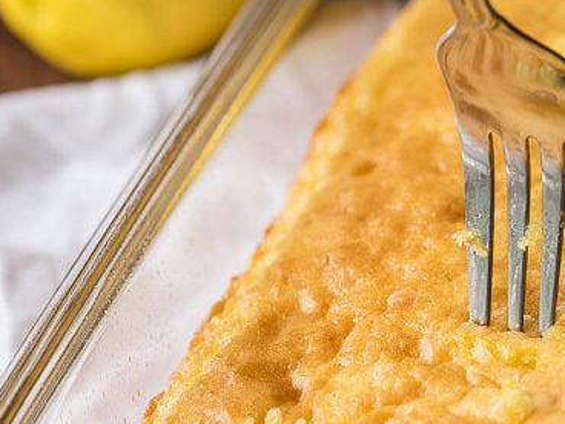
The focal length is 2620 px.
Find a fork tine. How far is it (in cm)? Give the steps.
Position in the image: (518, 228)
Opposite edges: (516, 143), (516, 331)
Apparent span = 331 - 143 = 188 px
Real span ≈ 2.9 cm
Depth = focal length * real span / apparent span = 2620 * 2.9 / 188 = 40.4 cm
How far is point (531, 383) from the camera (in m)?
0.388
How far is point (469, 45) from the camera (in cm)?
40.9
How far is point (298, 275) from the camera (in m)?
0.424
